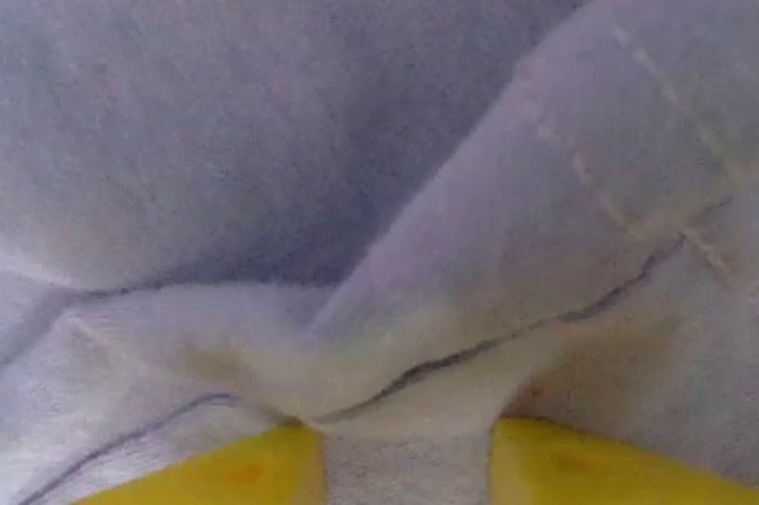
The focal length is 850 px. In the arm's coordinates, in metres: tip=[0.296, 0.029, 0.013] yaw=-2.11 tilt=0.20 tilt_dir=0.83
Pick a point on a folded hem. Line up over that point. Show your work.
Folded hem: at (682, 163)
Going straight down, the gripper lands at: (411, 462)
Offset right in the image ≈ 0.023 m
Offset up in the image ≈ 0.039 m
Image right, in the arm's axes = (cos(yaw), sin(yaw)) = (cos(-2.11), sin(-2.11)) = (-0.513, -0.858)
Image up, in the arm's axes = (-sin(yaw), cos(yaw)) = (0.858, -0.513)
Move = offset right × image right + offset up × image up = 0.023 × (-0.513, -0.858) + 0.039 × (0.858, -0.513) = (0.022, -0.040) m
Goal = tip + move = (0.296, 0.029) + (0.022, -0.040) = (0.318, -0.011) m
Distance to move = √(0.022² + (-0.040)²) = 0.046 m
Lined up already (within 0.02 m)? 0.046 ≥ 0.02, so no
